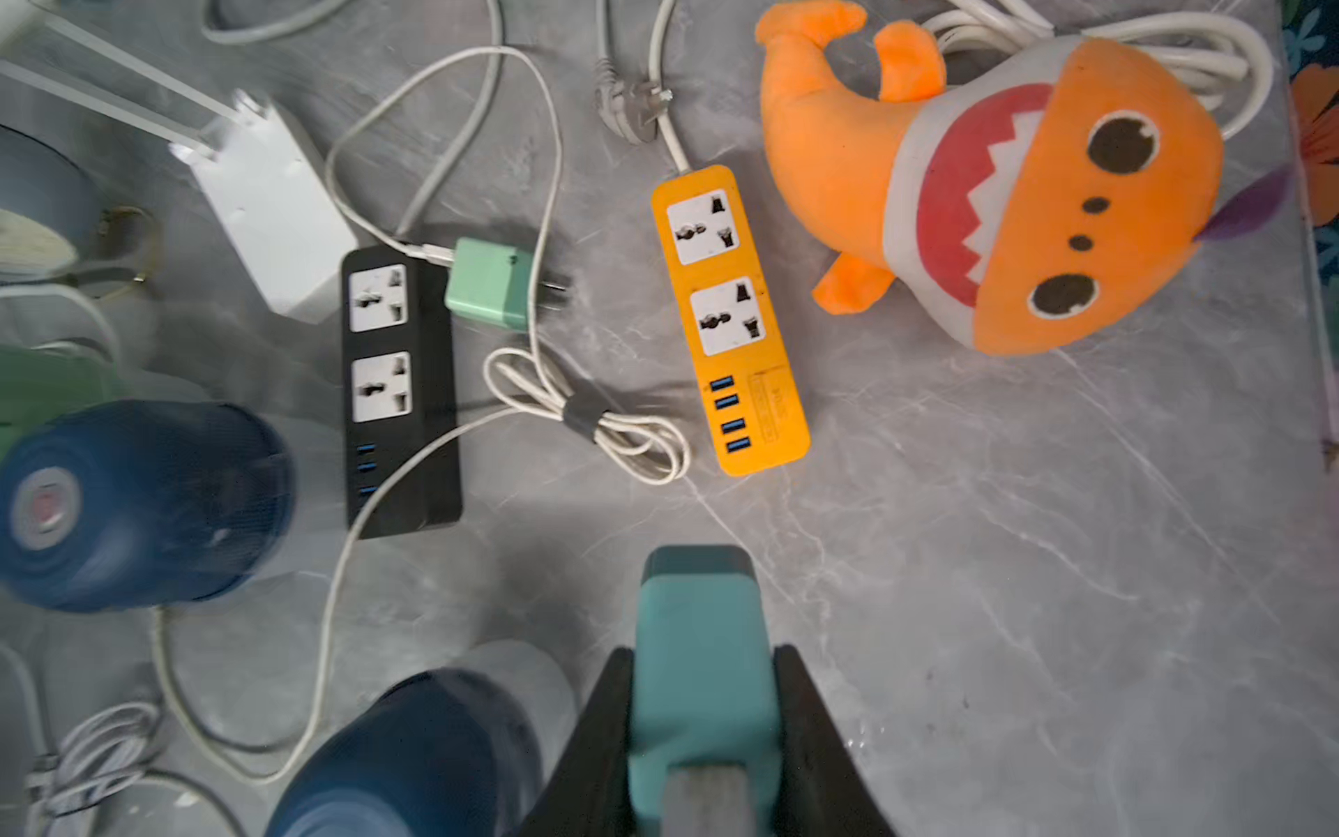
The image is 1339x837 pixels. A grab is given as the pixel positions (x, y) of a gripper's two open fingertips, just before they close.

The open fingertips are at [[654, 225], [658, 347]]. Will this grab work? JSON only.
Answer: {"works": false, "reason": "misses"}

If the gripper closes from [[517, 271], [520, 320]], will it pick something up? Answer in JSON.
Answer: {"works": false, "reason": "too_narrow"}

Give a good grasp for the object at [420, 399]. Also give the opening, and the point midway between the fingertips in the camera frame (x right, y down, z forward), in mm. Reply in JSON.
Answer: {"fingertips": [[474, 380], [584, 361]], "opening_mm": 72, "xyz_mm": [-99, -21, 287]}

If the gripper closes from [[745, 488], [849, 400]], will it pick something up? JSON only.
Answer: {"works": false, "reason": "finger_hits_object"}

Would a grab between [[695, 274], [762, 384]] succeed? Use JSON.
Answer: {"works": false, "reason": "too_narrow"}

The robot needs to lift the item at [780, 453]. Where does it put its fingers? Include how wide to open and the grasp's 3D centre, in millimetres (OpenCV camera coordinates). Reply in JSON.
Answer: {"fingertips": [[670, 345], [785, 308]], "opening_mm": 70, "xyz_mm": [22, -44, 276]}

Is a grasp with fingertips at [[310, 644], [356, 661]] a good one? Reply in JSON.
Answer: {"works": true}

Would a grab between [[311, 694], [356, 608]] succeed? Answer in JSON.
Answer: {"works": false, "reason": "slips"}

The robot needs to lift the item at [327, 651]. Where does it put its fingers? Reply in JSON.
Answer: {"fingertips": [[296, 639], [372, 663]]}

